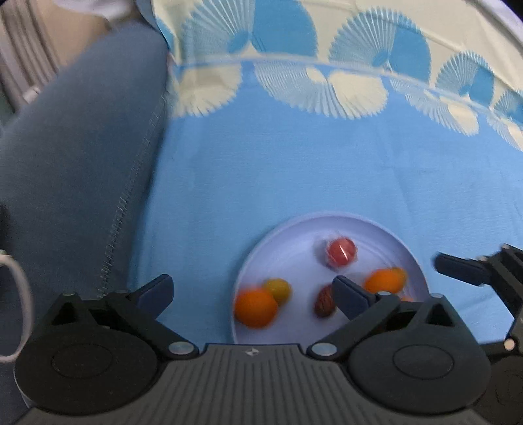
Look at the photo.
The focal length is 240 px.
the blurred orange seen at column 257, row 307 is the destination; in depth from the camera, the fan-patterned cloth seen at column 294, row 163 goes closer
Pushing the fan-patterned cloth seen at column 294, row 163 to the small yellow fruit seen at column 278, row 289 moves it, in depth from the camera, closer
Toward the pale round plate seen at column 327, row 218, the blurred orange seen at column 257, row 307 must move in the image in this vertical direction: up.
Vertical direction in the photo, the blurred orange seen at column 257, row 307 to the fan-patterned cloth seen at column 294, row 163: up.
